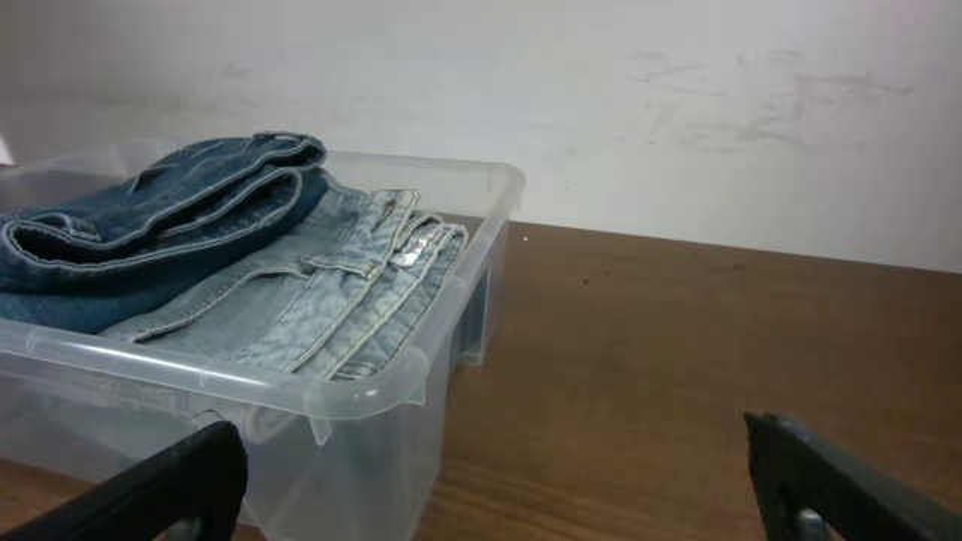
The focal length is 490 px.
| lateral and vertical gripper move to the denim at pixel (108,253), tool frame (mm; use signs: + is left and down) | [184, 22] |
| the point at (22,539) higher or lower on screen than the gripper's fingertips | lower |
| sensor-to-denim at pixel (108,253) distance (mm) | 241 |
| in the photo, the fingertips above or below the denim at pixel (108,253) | below |
